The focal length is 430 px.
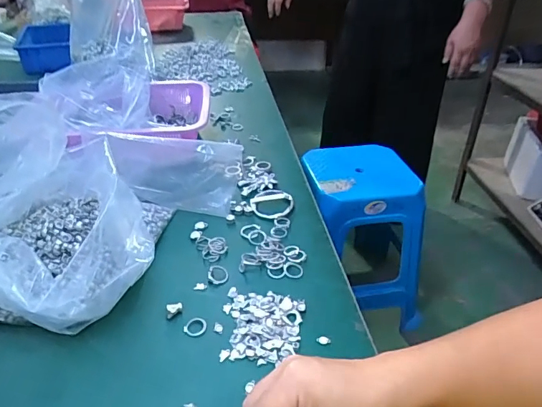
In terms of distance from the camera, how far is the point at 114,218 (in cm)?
46.3

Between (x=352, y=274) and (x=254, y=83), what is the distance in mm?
762

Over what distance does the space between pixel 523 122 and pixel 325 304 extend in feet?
4.155

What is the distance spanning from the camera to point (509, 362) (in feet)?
1.038

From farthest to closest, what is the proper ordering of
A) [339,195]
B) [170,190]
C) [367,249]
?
[367,249] → [339,195] → [170,190]

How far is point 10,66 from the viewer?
118.2 centimetres

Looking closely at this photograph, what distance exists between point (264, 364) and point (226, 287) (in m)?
0.107

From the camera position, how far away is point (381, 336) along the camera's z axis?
3.799ft

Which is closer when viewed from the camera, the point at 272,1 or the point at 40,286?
the point at 40,286

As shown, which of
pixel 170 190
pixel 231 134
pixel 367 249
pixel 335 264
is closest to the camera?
pixel 335 264

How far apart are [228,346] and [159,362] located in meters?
0.065

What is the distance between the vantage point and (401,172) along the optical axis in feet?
3.719

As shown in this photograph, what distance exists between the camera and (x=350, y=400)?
0.961 feet

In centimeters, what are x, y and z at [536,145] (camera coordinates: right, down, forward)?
(81.0, -17.6, 130.1)

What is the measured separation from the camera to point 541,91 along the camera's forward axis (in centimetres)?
118.0

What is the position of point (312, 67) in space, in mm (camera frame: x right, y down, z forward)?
(267, -864, 2715)

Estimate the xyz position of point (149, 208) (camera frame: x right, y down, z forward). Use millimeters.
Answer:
(-161, 7, 565)

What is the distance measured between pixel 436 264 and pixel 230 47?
1.078 metres

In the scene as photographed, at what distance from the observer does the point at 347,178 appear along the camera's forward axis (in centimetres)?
110.0

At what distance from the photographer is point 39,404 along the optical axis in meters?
0.369

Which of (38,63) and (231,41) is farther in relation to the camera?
(231,41)

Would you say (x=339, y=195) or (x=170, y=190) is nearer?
(x=170, y=190)

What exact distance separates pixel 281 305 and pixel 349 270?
3.495ft
